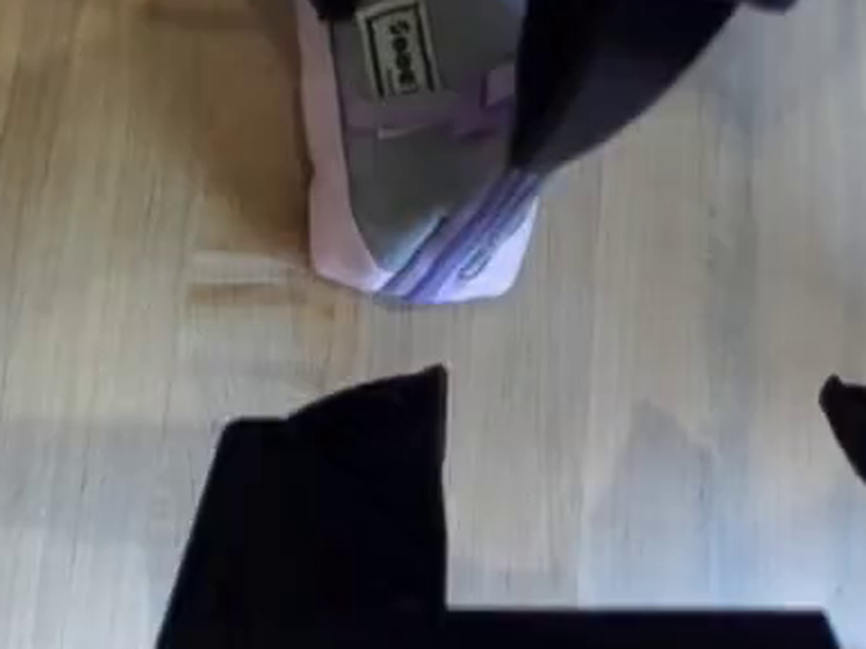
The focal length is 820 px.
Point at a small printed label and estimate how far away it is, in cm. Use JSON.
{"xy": [398, 19], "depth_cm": 22.1}
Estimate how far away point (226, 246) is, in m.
0.264
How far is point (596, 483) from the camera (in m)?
0.289
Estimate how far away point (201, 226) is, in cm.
26.3
